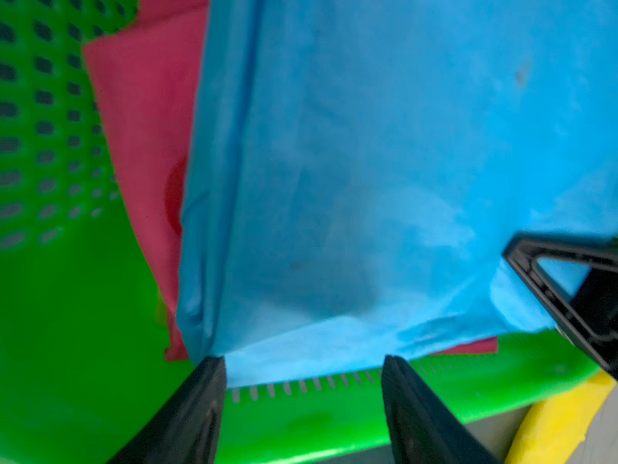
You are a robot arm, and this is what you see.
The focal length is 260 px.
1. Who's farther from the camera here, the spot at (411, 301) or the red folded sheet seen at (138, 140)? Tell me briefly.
The spot at (411, 301).
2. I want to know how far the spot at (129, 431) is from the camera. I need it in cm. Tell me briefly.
I'd estimate 7.9 centimetres.
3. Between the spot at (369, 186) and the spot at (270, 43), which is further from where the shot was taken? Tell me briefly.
The spot at (369, 186).
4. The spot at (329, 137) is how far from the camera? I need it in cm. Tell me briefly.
Close to 7.4 centimetres.
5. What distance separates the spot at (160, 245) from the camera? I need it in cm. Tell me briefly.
It's roughly 8.2 centimetres from the lens.
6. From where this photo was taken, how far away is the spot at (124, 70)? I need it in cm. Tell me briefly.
Maybe 6.5 centimetres.
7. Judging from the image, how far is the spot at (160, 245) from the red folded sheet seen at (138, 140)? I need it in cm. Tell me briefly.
Just about 3.0 centimetres.
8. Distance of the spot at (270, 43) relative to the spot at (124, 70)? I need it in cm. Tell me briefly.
Approximately 3.9 centimetres.
